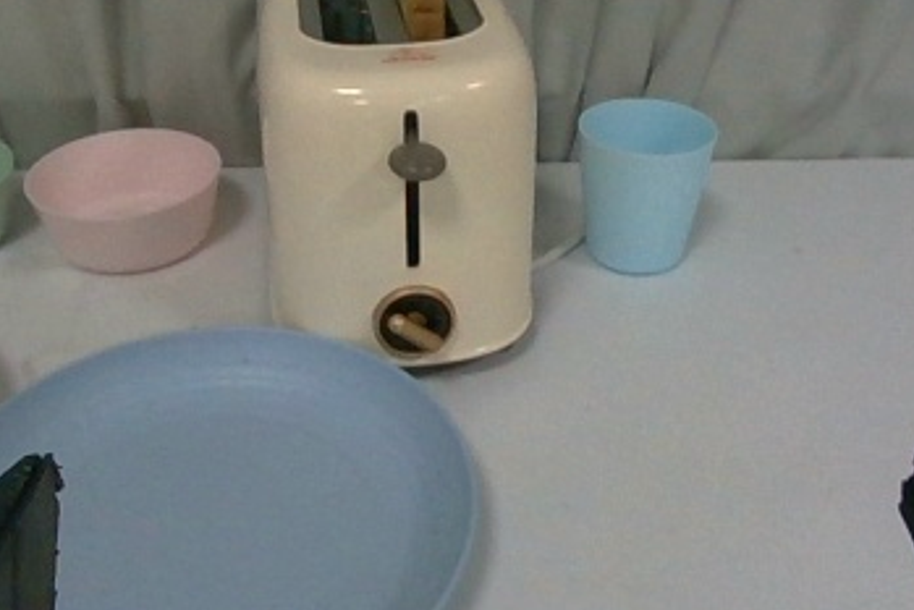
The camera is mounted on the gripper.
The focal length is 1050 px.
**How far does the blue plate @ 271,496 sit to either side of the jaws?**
4.7 centimeters to the left

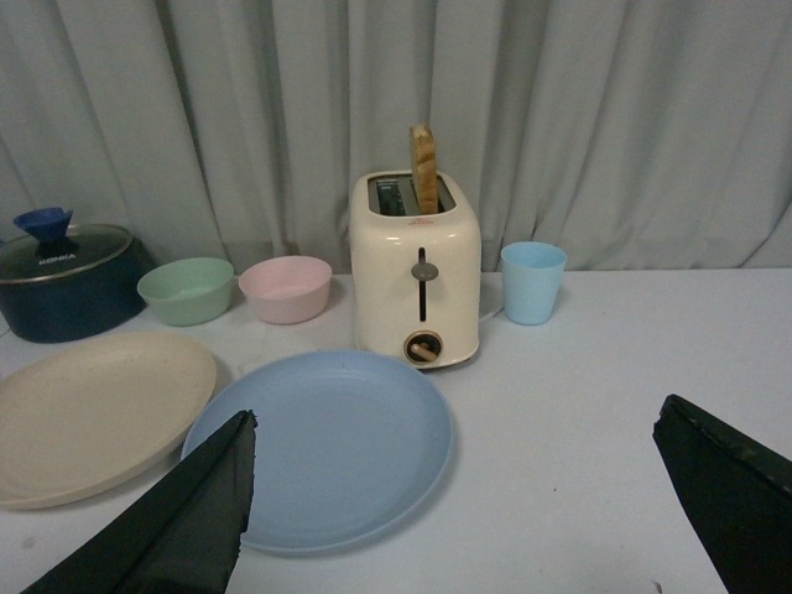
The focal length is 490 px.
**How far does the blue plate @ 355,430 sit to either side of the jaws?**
4.7 centimeters to the left

